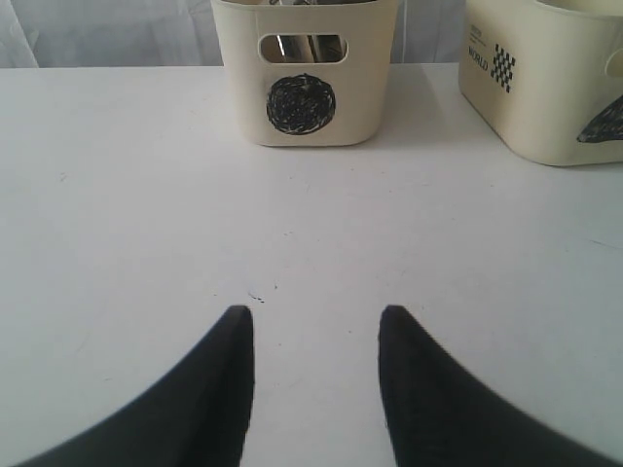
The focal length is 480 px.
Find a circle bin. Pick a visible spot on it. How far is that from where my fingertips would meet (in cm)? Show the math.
Where the fingertips would meet: pixel (317, 339), depth ≈ 12.0 cm
Circle bin: pixel (327, 102), depth ≈ 45.9 cm
Ahead = object depth - fingertip depth = 45.9 - 12.0 = 33.9 cm
Right of the fingertips ≈ 1.5 cm
Down from the fingertips ≈ -13.7 cm
Total distance = sqrt(ahead^2 + right^2 + down^2) = sqrt(33.9^2 + 1.5^2 + (-13.7)^2) = 36.6 cm
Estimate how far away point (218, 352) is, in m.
0.092
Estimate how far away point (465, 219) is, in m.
0.401
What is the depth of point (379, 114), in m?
0.498
